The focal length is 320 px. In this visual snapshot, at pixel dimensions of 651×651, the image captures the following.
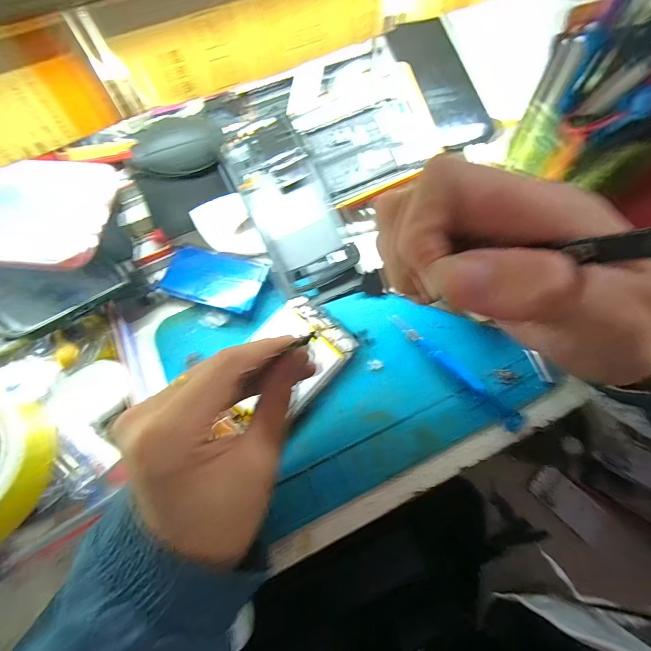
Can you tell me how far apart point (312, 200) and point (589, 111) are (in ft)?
0.67

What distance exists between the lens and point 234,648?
16.6 cm

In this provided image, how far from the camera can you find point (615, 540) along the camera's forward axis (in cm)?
89.2

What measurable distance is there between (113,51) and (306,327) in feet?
0.63

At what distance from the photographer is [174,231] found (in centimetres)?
29.7

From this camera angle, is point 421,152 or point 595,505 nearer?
point 421,152

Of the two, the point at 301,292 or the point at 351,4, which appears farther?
the point at 301,292

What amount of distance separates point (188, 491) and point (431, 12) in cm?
30.1

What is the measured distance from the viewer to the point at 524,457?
0.98m

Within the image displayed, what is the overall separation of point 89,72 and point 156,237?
0.15 m

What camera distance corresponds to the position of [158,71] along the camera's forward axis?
16.6 centimetres

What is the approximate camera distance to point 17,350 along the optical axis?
26.4cm

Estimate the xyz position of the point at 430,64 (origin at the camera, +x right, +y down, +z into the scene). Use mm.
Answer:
(102, -254, 313)

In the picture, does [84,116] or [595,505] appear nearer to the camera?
[84,116]

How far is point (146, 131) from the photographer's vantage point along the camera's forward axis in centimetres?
28.6

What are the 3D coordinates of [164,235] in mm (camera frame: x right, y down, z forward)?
(-148, -83, 296)

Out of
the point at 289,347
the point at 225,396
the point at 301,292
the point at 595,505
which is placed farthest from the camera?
the point at 595,505

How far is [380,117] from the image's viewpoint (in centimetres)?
29.7

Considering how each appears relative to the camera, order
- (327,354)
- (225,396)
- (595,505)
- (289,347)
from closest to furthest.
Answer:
(225,396) → (289,347) → (327,354) → (595,505)

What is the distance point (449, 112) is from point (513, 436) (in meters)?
0.29

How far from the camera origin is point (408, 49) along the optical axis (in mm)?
312

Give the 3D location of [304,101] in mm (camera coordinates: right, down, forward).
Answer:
(-20, -215, 309)

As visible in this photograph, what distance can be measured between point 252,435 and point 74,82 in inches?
7.54
